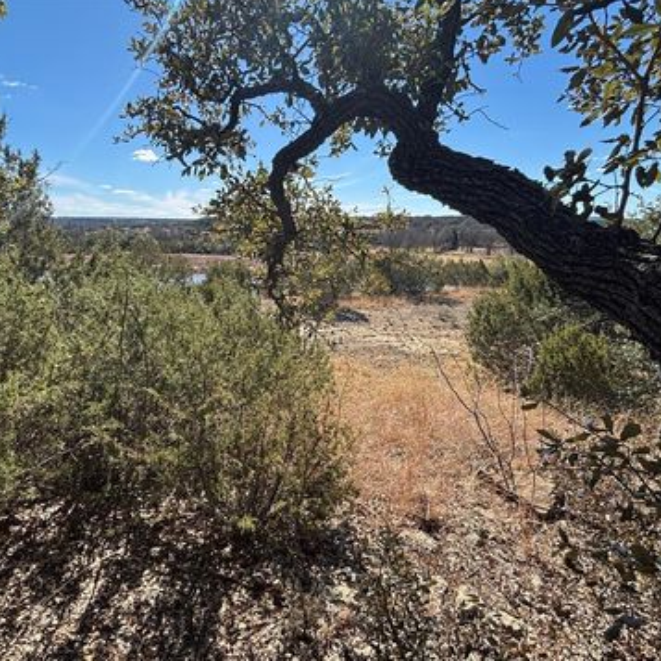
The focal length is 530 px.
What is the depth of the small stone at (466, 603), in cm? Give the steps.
Edges: (467, 586), (467, 621)
Real size ~ 16.6 cm
Apparent size = 621 - 586 = 35 px
Distance from the camera = focal length * real size / apparent size = 530 * 16.6 / 35 = 251.4 cm
